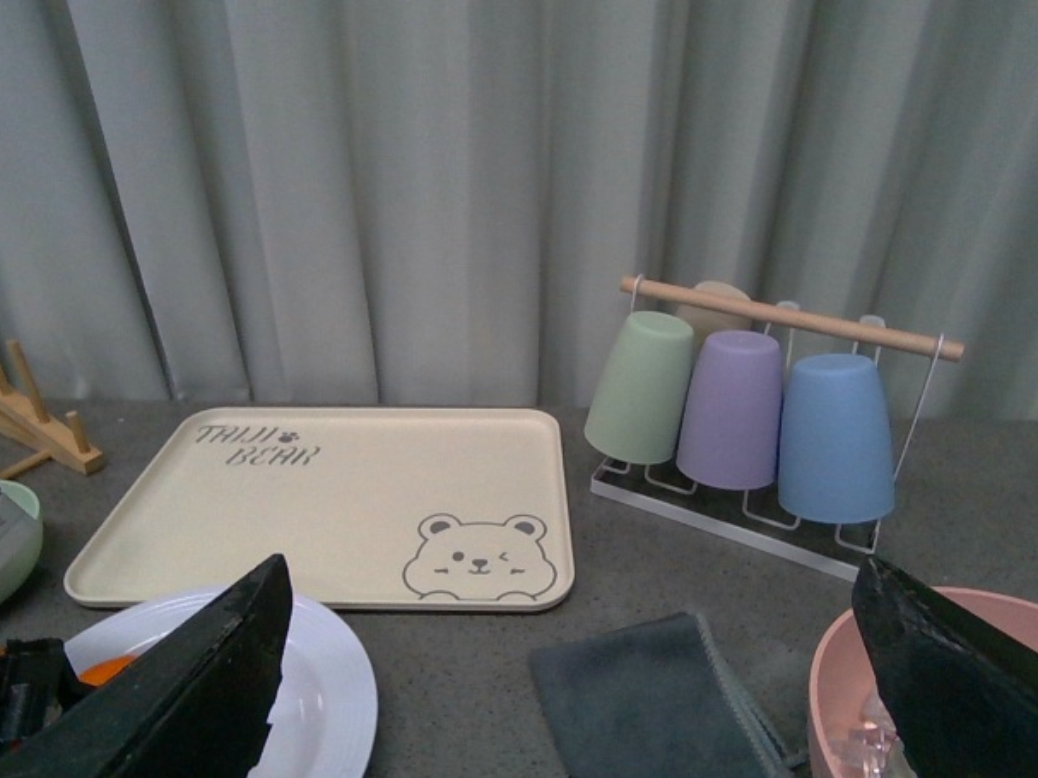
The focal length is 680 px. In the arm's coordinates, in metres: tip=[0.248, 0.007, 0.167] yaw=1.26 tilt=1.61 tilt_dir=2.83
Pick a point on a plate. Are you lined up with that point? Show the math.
Plate: pixel (313, 765)
Where the gripper would land if it went straight down: below the picture
Gap right in the picture ~ -0.116 m
Gap up in the picture ~ 0.157 m
Picture right, in the arm's axes = (cos(yaw), sin(yaw)) = (cos(1.26), sin(1.26)) = (0.306, 0.952)
Picture up, in the arm's axes = (-sin(yaw), cos(yaw)) = (-0.952, 0.306)
Move = gap right * picture right + gap up * picture up = -0.116 * (0.306, 0.952) + 0.157 * (-0.952, 0.306) = (-0.185, -0.062) m
Target = tip + move = (0.248, 0.007) + (-0.185, -0.062) = (0.063, -0.055) m
Distance to move = sqrt((-0.185)**2 + (-0.062)**2) = 0.195 m
Lined up (within 0.02 m)? 0.195 >= 0.02, so no
